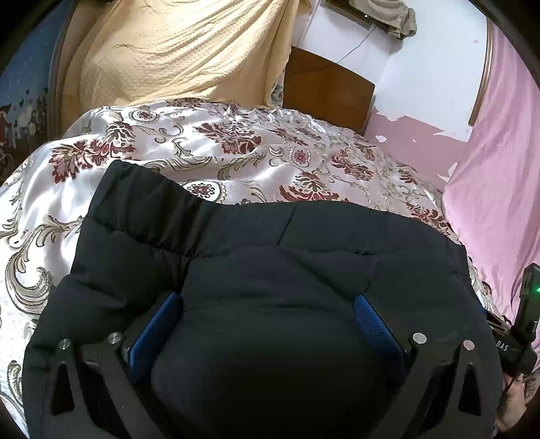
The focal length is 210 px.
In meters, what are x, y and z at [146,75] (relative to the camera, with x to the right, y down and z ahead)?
(-0.498, -0.654, 0.553)

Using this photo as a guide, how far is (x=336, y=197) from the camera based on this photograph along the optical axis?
38.5 cm

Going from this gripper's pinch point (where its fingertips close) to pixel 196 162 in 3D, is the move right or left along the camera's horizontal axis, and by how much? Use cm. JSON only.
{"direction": "left", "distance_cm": 10.3}

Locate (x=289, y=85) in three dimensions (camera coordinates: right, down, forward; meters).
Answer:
(0.144, -0.972, 1.101)

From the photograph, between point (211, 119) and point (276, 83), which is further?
point (276, 83)

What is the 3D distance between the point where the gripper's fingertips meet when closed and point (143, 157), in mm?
251

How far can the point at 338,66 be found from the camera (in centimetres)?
104.3

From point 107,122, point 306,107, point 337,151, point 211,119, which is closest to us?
point 107,122

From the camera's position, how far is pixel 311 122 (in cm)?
104.6

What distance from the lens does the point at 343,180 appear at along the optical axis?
463mm

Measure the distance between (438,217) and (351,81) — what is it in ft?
4.095

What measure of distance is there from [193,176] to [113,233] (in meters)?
0.176

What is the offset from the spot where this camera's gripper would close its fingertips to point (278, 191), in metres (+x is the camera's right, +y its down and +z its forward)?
(0.018, -0.104, 0.198)

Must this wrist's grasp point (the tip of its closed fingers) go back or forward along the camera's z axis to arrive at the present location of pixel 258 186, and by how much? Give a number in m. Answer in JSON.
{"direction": "forward", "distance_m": 0.182}

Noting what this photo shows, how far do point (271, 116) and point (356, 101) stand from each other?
81.4 cm

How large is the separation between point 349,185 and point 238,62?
81.1cm

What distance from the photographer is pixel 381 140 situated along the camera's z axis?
4.039 ft

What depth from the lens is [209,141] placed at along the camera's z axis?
37.0 cm

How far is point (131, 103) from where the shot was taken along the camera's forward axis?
52.0cm

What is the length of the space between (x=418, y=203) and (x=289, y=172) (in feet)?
1.540

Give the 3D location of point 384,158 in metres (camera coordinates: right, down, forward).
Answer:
(0.595, -0.387, 0.887)

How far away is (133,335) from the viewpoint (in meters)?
0.065

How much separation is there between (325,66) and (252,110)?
71.6 centimetres

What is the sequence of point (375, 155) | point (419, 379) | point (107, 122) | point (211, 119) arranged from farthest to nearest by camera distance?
point (375, 155), point (211, 119), point (107, 122), point (419, 379)

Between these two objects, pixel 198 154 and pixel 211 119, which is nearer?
pixel 198 154

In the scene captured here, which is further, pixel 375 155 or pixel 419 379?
pixel 375 155

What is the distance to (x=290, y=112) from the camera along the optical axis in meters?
1.077
